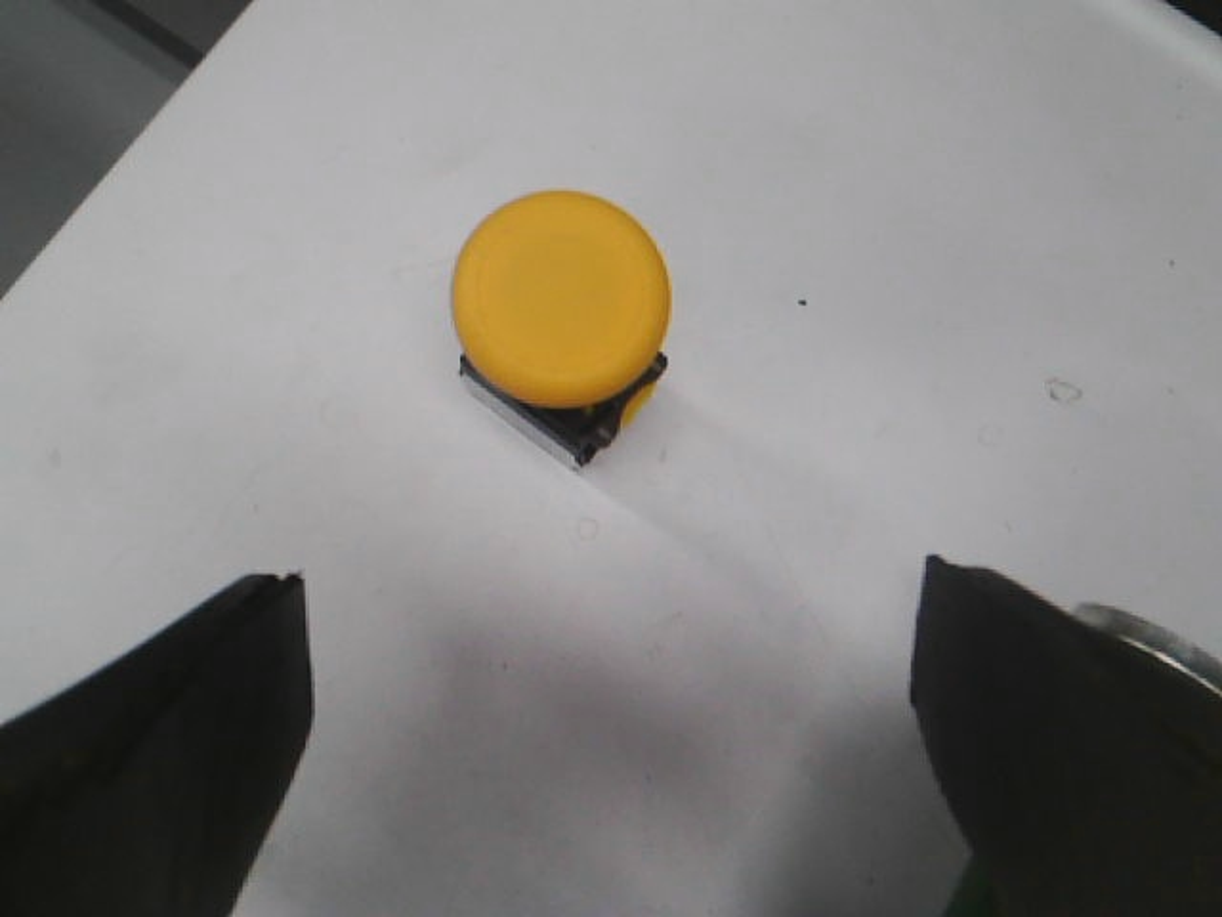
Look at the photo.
the yellow button at <562, 287> grip opening ... 37 mm.
the yellow button at <562, 287> depth value ... 162 mm.
